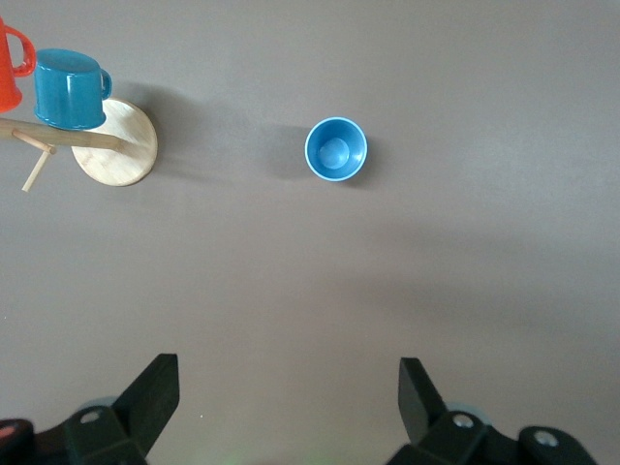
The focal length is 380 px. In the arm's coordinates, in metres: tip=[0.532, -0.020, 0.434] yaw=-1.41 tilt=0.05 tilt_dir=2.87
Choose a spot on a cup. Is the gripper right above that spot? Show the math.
Cup: at (72, 84)
Where the gripper would land: (312, 238)
Gap right in the image: about -0.259 m
Gap up in the image: about 0.202 m
Image right, in the arm's axes = (cos(yaw), sin(yaw)) = (cos(-1.41), sin(-1.41)) = (0.160, -0.987)
Image up, in the arm's axes = (-sin(yaw), cos(yaw)) = (0.987, 0.160)
Move = gap right * image right + gap up * image up = -0.259 * (0.160, -0.987) + 0.202 * (0.987, 0.160) = (0.158, 0.288) m
Target = tip + move = (0.532, -0.020) + (0.158, 0.288) = (0.690, 0.268) m
Distance to move = sqrt(0.158^2 + 0.288^2) = 0.328 m
Lined up (within 0.02 m)? 0.328 >= 0.02, so no
